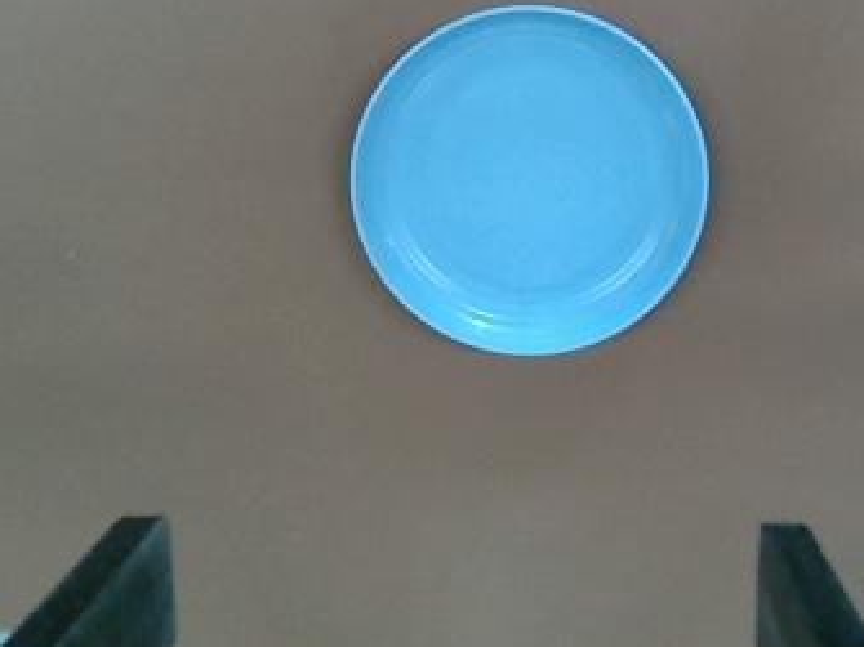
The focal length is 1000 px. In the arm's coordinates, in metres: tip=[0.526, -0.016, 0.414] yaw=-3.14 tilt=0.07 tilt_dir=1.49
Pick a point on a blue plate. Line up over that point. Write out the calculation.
Blue plate: pixel (530, 181)
Going straight down, the gripper lands at: (518, 154)
Offset right in the picture: about 0.007 m
Offset up in the picture: about -0.017 m
Picture right, in the arm's axes = (cos(yaw), sin(yaw)) = (cos(-3.14), sin(-3.14)) = (-1.000, -0.002)
Picture up, in the arm's axes = (-sin(yaw), cos(yaw)) = (0.002, -1.000)
Move = offset right * picture right + offset up * picture up = 0.007 * (-1.000, -0.002) + (-0.017) * (0.002, -1.000) = (-0.007, 0.017) m
Goal = tip + move = (0.526, -0.016) + (-0.007, 0.017) = (0.519, 0.001) m
Length of the move = sqrt((-0.007)^2 + 0.017^2) = 0.018 m
Already lined up (within 0.02 m)? 0.018 < 0.02, so yes
